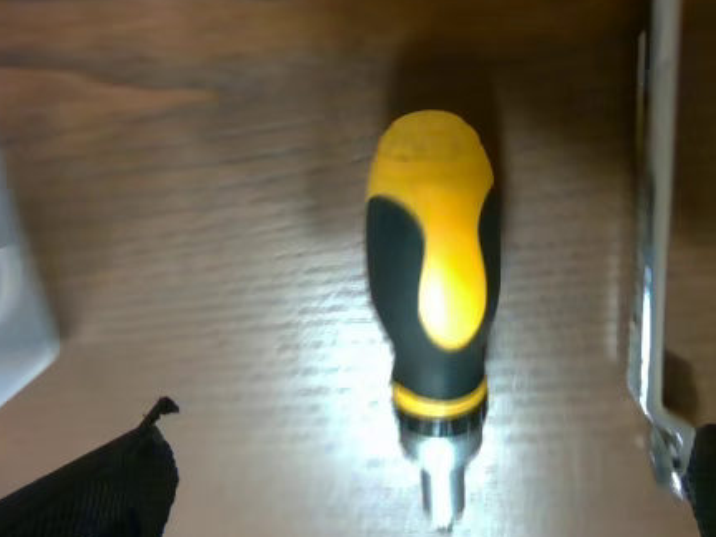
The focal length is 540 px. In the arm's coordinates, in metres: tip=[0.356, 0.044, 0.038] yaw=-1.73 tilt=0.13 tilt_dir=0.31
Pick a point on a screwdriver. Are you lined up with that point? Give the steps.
Screwdriver: pixel (433, 209)
Going straight down, the gripper lands at: (432, 390)
Gap right in the picture ≈ 0.000 m
Gap up in the picture ≈ 0.042 m
Picture right, in the arm's axes = (cos(yaw), sin(yaw)) = (cos(-1.73), sin(-1.73)) = (-0.159, -0.987)
Picture up, in the arm's axes = (-sin(yaw), cos(yaw)) = (0.987, -0.159)
Move = gap right * picture right + gap up * picture up = 0.000 * (-0.159, -0.987) + 0.042 * (0.987, -0.159) = (0.041, -0.007) m
Target = tip + move = (0.356, 0.044) + (0.041, -0.007) = (0.397, 0.037) m
Length of the move = sqrt(0.041^2 + (-0.007)^2) = 0.042 m
Lined up (within 0.02 m)? 0.042 >= 0.02, so no
